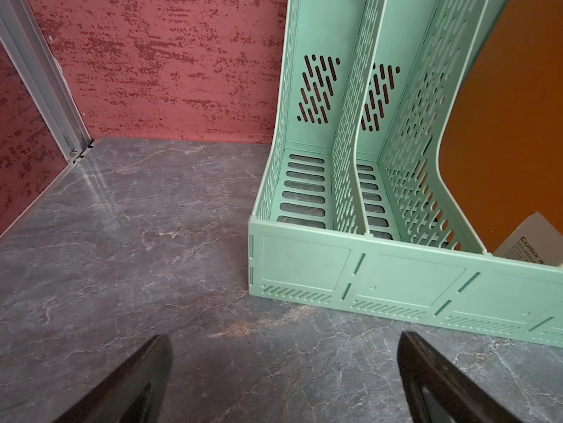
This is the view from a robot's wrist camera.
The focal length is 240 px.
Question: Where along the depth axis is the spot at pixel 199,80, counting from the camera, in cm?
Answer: The spot at pixel 199,80 sits about 37.0 cm away.

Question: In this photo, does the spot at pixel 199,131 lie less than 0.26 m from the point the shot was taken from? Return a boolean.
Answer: False

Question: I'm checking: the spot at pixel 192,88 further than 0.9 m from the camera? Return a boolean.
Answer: False

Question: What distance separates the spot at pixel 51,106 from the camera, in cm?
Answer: 34.9 cm, roughly.

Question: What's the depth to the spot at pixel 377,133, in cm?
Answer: It's roughly 36.4 cm from the lens.

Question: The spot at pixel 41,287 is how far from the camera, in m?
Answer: About 0.209 m from the camera.

